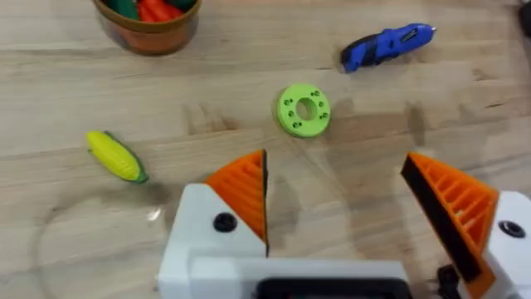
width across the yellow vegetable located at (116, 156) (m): 0.037
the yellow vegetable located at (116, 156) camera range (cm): 38.0
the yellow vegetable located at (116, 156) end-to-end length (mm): 95
